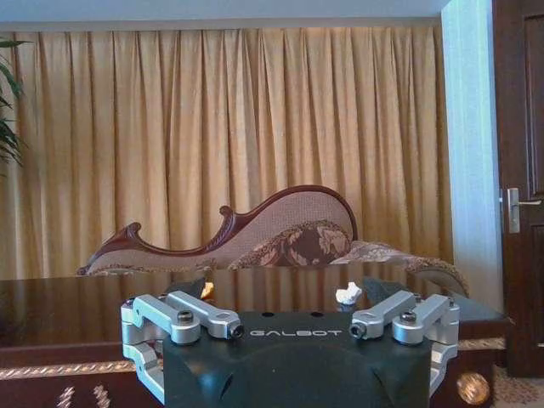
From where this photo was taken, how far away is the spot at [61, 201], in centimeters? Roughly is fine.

It's about 252cm away.

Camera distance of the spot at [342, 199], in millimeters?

That's 2110mm.

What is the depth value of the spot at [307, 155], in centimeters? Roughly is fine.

266cm from the camera.

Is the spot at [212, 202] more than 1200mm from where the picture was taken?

yep

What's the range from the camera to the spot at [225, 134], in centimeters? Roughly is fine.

258cm from the camera.

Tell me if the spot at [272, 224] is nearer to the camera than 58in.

nope

